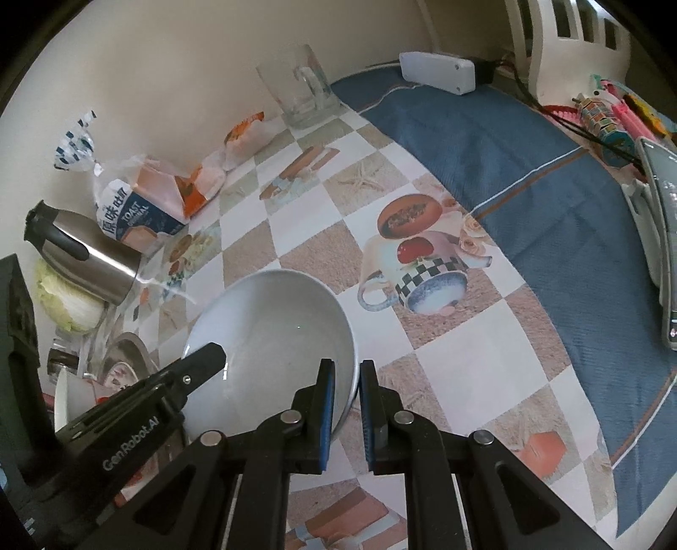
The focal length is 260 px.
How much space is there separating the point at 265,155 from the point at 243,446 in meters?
0.36

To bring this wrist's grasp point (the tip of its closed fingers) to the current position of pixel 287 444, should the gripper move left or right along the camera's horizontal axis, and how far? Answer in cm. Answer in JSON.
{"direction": "left", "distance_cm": 1.8}

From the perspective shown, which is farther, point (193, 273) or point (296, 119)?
point (296, 119)

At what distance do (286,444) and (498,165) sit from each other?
246 millimetres

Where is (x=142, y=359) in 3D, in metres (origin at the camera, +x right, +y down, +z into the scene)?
(-0.171, 0.052, 0.169)

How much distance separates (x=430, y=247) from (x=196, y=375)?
173 millimetres

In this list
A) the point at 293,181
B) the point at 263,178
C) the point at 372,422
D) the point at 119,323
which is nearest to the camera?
the point at 372,422

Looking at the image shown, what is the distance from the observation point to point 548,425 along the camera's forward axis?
0.10 meters

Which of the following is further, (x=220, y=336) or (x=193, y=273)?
(x=193, y=273)

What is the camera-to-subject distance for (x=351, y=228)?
208mm

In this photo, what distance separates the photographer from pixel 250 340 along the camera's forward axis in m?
0.16

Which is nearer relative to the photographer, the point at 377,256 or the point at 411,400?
the point at 411,400

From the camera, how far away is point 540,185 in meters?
0.15

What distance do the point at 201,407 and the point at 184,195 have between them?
1.068 ft

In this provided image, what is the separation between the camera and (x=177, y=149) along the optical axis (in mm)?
351

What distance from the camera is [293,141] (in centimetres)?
30.7

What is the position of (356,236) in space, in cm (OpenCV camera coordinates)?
(1.1, -4.9, 20.3)

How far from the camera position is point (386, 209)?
202 mm

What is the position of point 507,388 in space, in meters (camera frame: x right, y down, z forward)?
(0.096, 0.053, 0.123)

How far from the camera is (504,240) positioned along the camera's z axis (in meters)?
0.15

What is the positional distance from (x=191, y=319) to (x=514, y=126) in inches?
15.97

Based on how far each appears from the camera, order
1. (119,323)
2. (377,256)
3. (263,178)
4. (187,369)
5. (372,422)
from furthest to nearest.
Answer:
(119,323) → (263,178) → (377,256) → (187,369) → (372,422)

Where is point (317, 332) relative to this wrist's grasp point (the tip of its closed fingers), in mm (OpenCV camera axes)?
(-16, -16, 21)

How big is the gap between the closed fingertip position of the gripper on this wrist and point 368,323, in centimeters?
5.1

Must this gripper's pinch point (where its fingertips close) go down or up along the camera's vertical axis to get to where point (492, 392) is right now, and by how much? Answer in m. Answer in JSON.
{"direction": "down", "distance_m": 0.019}

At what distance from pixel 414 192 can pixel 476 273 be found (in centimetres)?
8.8

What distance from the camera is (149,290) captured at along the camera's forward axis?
32.1 centimetres
